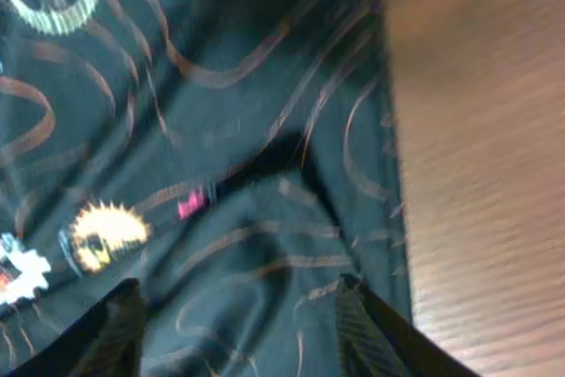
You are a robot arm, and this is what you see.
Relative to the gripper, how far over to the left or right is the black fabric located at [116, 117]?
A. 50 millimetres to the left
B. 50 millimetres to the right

A. 50 millimetres to the left

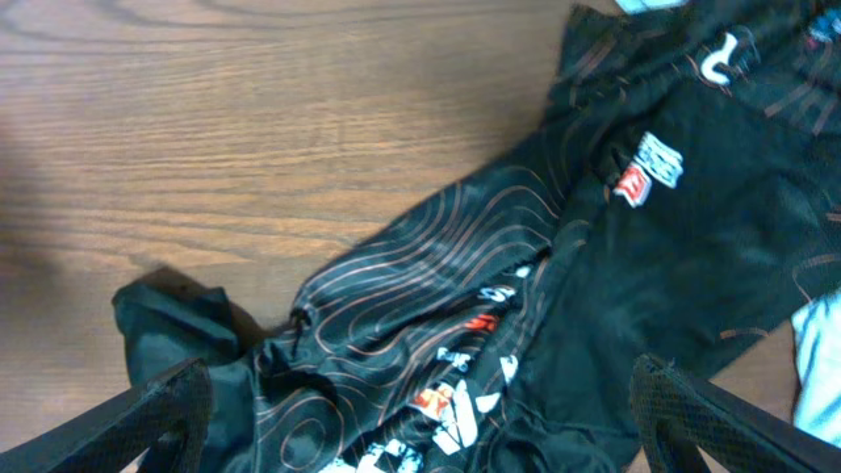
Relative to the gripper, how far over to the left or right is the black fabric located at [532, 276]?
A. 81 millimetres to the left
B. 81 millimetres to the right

B. 81 millimetres to the right

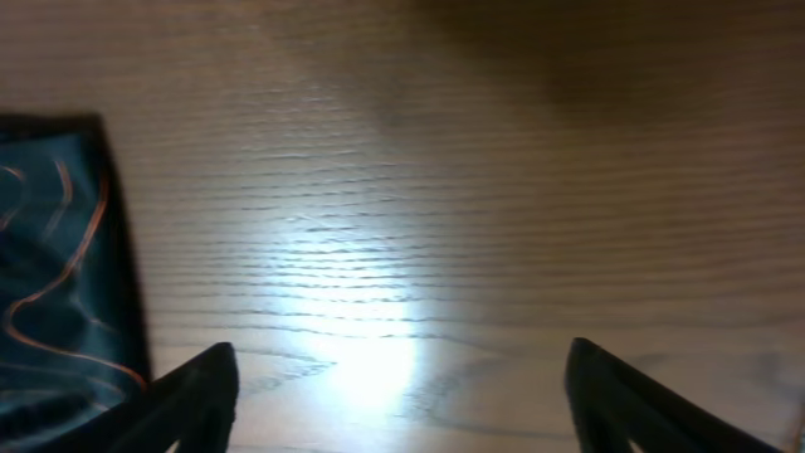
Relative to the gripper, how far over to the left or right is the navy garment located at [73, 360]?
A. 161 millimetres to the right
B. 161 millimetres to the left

B. 161 millimetres to the left

